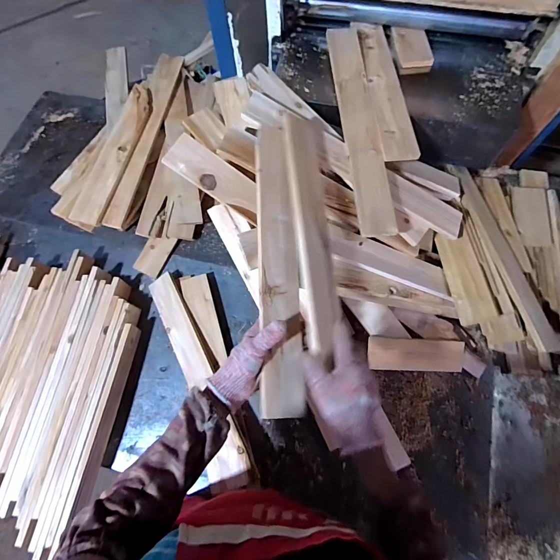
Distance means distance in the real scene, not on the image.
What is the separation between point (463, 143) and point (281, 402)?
26.56 inches

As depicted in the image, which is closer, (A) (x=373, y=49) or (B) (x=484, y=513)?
(B) (x=484, y=513)

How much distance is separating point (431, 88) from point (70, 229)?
0.965m

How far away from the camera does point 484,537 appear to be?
628 mm

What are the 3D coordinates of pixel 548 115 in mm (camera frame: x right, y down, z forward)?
(631, -386, 764)

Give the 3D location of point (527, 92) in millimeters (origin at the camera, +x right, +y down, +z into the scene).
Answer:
(550, -415, 721)

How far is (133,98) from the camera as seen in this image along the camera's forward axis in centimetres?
89.0

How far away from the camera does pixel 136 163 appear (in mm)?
860

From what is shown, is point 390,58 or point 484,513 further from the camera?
point 390,58

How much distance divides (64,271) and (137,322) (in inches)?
8.50

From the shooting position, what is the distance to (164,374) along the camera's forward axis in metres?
0.776

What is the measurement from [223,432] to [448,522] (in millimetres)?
529

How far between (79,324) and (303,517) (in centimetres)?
66.0

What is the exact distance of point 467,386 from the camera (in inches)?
28.63

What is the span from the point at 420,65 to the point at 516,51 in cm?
21.8

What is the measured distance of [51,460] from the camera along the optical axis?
0.651 m

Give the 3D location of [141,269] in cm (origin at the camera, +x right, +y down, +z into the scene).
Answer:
(-36.3, -2.7, 85.3)

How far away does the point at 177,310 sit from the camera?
2.579 feet

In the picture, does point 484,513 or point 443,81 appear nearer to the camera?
point 484,513

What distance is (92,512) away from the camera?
345mm

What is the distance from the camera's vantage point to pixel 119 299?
0.774m
